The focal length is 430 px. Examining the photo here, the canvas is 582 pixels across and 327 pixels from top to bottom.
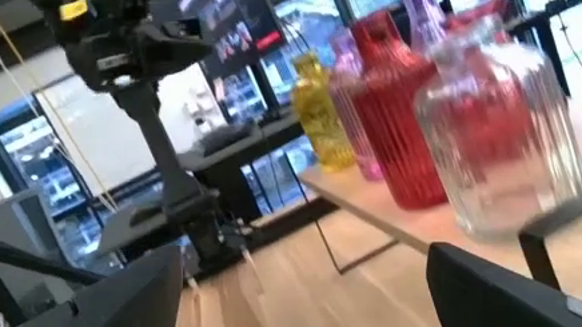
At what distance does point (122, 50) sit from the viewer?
47.4 centimetres

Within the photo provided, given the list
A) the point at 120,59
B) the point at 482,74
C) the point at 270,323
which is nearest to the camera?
the point at 482,74

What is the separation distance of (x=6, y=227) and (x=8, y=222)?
2.6 cm

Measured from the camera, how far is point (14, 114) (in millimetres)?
3258

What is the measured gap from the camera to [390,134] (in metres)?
0.283

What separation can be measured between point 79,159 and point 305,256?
311.8cm

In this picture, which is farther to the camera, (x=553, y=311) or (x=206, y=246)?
(x=206, y=246)

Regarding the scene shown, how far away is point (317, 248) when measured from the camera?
67.9cm

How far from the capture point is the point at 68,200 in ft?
11.097

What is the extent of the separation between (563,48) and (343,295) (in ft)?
10.935

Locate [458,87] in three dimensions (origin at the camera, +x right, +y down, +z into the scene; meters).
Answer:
(0.076, -0.034, 0.203)

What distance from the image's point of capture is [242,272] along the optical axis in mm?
717

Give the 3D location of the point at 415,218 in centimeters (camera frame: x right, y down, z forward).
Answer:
(8.0, 3.6, 28.4)

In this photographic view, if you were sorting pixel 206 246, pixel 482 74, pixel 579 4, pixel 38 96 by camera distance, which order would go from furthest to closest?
pixel 38 96, pixel 579 4, pixel 206 246, pixel 482 74

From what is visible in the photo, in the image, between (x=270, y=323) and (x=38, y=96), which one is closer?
(x=270, y=323)

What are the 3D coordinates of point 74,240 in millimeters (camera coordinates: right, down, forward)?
(-1733, 618, 3326)

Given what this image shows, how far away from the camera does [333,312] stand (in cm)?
49.0

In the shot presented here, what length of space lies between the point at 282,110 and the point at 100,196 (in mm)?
2489

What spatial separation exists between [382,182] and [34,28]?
3682mm

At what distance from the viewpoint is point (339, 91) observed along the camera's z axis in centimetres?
39.5

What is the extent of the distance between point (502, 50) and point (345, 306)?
1.192 feet

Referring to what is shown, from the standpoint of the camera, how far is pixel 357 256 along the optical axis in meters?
0.597

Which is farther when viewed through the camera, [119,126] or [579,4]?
[119,126]
